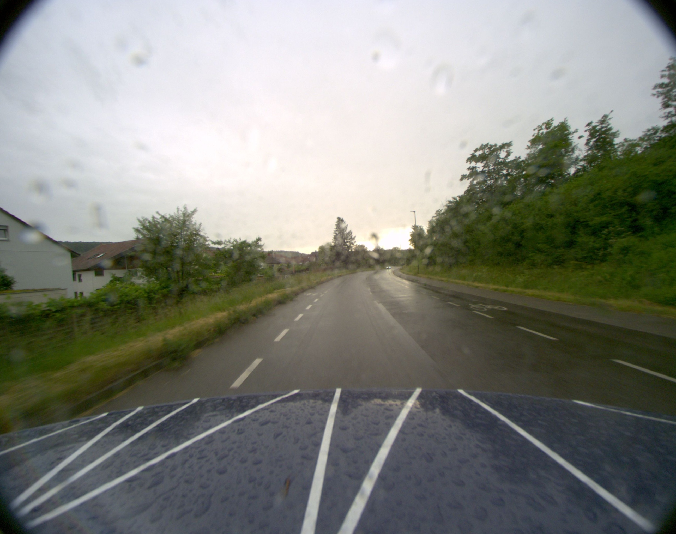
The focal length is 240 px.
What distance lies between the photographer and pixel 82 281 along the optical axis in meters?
37.3

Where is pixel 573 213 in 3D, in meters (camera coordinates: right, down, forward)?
(10.67, -2.56, 10.82)

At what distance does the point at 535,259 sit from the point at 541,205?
15.6 feet

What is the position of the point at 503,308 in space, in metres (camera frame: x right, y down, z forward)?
(5.86, 1.40, 8.47)

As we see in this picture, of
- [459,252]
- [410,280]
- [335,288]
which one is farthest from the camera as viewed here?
[410,280]

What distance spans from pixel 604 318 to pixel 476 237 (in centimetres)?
1392

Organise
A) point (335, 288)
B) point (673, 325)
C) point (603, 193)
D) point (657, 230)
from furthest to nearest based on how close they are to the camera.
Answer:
point (335, 288)
point (603, 193)
point (657, 230)
point (673, 325)

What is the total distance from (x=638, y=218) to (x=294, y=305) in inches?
570

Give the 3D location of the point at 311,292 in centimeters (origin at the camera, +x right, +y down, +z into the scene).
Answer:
(-187, 155, 1611)

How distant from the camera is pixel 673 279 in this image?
260 inches

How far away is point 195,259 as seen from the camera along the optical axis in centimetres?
1411

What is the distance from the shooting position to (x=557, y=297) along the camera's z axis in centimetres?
885

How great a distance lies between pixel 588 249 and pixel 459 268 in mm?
11188

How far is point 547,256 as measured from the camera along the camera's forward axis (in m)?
12.3

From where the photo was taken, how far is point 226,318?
246 inches

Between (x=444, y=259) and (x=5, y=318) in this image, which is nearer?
(x=5, y=318)

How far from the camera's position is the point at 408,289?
15.6 m

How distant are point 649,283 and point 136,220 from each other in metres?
21.6

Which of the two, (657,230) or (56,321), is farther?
(657,230)

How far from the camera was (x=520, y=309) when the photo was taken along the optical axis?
765cm

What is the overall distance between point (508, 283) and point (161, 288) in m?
18.7

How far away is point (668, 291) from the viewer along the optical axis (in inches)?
259

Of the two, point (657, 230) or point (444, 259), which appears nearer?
point (657, 230)
